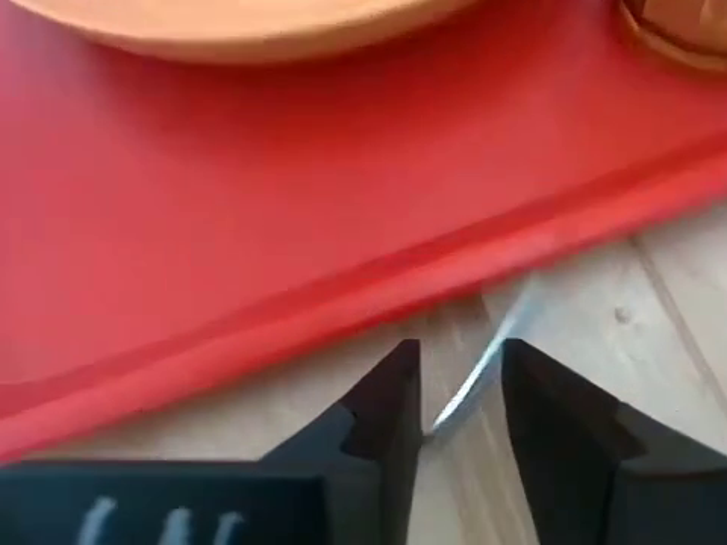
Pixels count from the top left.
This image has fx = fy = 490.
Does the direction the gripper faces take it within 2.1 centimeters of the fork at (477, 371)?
yes
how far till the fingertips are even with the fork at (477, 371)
About 9 millimeters, forward only.
